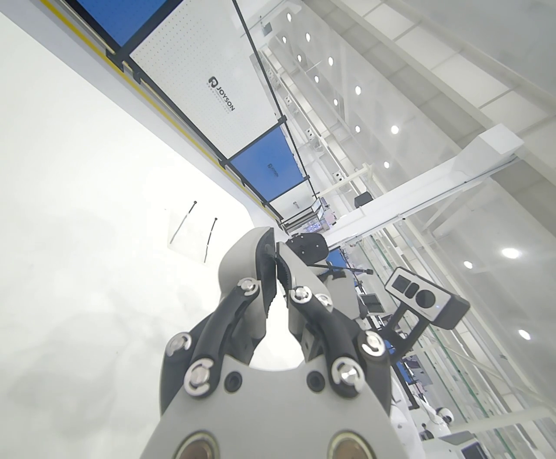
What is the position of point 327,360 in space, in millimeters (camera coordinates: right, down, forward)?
(18, 38, 64)

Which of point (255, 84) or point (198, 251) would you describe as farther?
point (255, 84)

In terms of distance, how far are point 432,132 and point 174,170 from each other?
405.0 cm

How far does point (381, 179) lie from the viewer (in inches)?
174.16

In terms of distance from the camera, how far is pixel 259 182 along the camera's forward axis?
2976 millimetres

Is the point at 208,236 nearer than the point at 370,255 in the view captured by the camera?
Yes

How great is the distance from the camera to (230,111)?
2.04m

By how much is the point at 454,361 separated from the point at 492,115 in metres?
4.40

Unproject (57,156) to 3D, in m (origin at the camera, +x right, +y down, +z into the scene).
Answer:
(-0.257, -0.103, 0.227)

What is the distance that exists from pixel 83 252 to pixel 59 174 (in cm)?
10.1

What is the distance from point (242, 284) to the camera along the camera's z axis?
94 mm

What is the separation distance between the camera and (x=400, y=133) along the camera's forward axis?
3.54 m

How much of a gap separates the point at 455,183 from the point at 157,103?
370.8 centimetres

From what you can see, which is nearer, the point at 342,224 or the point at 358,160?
the point at 342,224

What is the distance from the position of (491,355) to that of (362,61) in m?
5.89

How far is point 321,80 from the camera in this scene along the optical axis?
484.9 cm

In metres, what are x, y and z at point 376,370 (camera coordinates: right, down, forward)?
(0.033, 0.041, 0.062)

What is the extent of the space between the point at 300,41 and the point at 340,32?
136.1 centimetres

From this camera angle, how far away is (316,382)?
6.0 centimetres

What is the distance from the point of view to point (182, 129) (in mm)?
2001

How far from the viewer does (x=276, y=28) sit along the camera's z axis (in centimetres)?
458.9

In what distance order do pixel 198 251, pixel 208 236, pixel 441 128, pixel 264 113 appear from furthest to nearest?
1. pixel 441 128
2. pixel 264 113
3. pixel 208 236
4. pixel 198 251

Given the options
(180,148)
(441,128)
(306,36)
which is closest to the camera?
(180,148)
